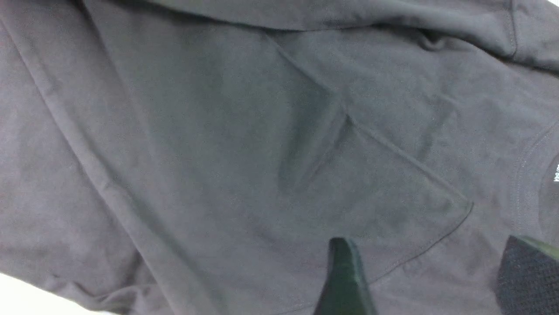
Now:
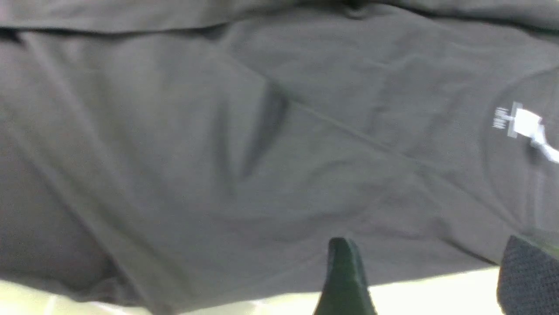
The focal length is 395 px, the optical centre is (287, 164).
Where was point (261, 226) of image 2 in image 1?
[310, 249]
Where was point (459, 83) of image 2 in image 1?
[523, 131]
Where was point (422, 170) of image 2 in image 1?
[480, 214]
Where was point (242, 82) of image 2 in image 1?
[308, 94]
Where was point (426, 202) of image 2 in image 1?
[481, 248]
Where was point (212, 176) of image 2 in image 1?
[264, 188]
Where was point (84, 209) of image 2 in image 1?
[120, 203]
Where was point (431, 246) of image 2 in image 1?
[483, 296]
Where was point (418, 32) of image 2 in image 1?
[488, 73]
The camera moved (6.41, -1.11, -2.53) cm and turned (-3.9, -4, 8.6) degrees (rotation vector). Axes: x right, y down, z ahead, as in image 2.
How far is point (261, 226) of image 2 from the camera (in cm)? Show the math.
In image 1: (310, 249)
Lens distortion: small
Corrected for the turn = (310, 249) rotated by (3.9, 4, -8.6) degrees = (348, 215)
Shift in x = 348 - 261 = 87 px
Pixels from centre = 348 - 287 = 61 px
Depth = (focal length × move right - pixels from centre × move ahead) / shift = (395 × 6.41 - 61 × (-2.53)) / 87 = (2531.95 - (-154.33)) / 87 = 2686.28 / 87 = 30.9 cm
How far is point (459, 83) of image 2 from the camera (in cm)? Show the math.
In image 1: (523, 131)
Lens distortion: small
Corrected for the turn = (523, 131) rotated by (3.9, 4, -8.6) degrees = (555, 62)
Shift in x = 555 - 459 = 96 px
Pixels from centre = 555 - 287 = 268 px
Depth = (focal length × move right - pixels from centre × move ahead) / shift = (395 × 6.41 - 268 × (-2.53)) / 96 = (2531.95 - (-678.04)) / 96 = 3209.99 / 96 = 33.4 cm
